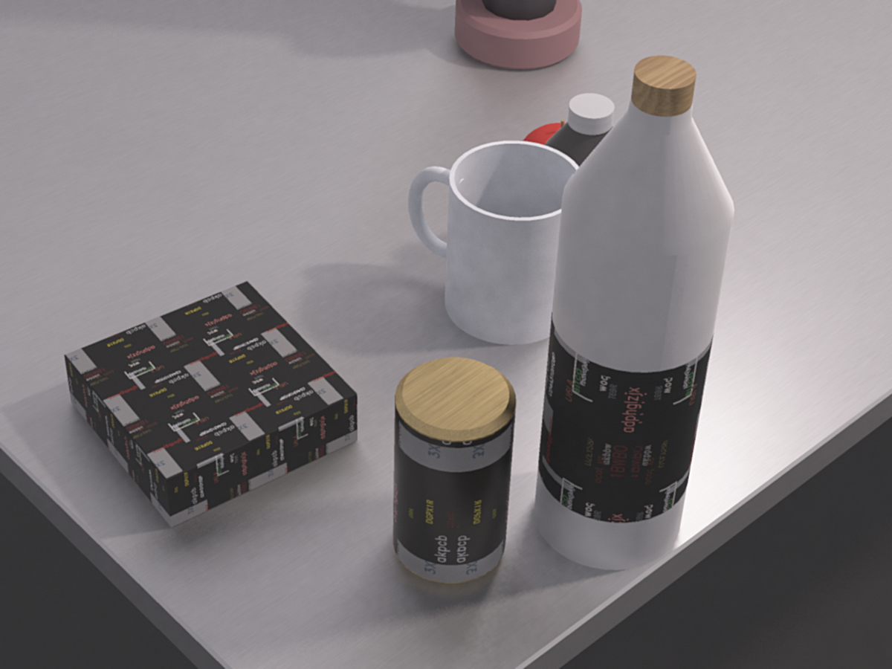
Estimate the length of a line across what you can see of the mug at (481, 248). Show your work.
Actual span ≈ 12.8 cm
Opposite edges: (467, 332), (500, 141)
Span in the image = √((500 − 467)² + (332 − 141)²) = 194 px
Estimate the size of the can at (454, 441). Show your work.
Actual span ≈ 13.2 cm
Opposite edges: (451, 583), (456, 358)
Span in the image = √((456 − 451)² + (583 − 358)²) = 225 px
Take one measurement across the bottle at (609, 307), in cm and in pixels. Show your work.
Actual span ≈ 8.6 cm
Opposite edges: (553, 298), (714, 325)
Span in the image = √((714 − 553)² + (325 − 298)²) = 163 px
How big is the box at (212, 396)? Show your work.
Actual span ≈ 13.9 cm
Opposite edges: (107, 446), (313, 349)
Span in the image = √((313 − 107)² + (446 − 349)²) = 228 px
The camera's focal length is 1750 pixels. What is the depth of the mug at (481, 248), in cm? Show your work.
Depth = focal length × actual span ÷ span in the image = 1750 × 12.8 ÷ 194 = 115.5 cm
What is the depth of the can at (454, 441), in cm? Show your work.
Depth = focal length × actual span ÷ span in the image = 1750 × 13.2 ÷ 225 = 102.7 cm
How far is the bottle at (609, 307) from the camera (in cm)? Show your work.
Depth = focal length × actual span ÷ span in the image = 1750 × 8.6 ÷ 163 = 92.3 cm
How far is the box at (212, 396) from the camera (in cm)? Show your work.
Depth = focal length × actual span ÷ span in the image = 1750 × 13.9 ÷ 228 = 106.7 cm
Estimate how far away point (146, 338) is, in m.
1.093
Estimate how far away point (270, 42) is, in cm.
143.8
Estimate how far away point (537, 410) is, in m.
1.114
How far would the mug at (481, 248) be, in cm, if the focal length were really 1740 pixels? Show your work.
Depth = focal length × actual span ÷ span in the image = 1740 × 12.8 ÷ 194 = 114.8 cm
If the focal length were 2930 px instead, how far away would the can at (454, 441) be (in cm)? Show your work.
Depth = focal length × actual span ÷ span in the image = 2930 × 13.2 ÷ 225 = 171.9 cm
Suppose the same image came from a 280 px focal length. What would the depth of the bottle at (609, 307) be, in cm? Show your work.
Depth = focal length × actual span ÷ span in the image = 280 × 8.6 ÷ 163 = 14.8 cm
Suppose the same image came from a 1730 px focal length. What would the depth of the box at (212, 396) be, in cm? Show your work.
Depth = focal length × actual span ÷ span in the image = 1730 × 13.9 ÷ 228 = 105.5 cm
